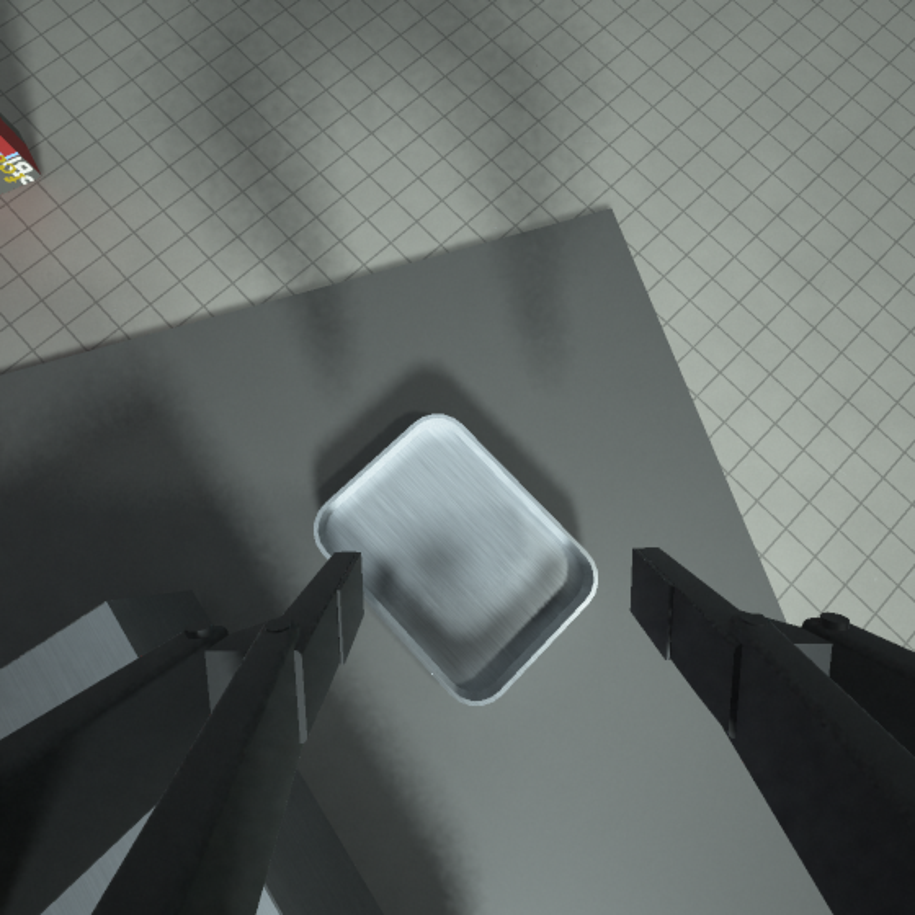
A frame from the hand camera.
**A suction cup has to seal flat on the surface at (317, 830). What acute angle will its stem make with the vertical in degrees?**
90

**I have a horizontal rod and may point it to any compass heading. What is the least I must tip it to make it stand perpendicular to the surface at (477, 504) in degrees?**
90

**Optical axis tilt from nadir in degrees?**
11

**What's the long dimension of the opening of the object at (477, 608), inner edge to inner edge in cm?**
9

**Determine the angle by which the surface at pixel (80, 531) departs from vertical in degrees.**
90

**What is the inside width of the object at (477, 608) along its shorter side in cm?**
7

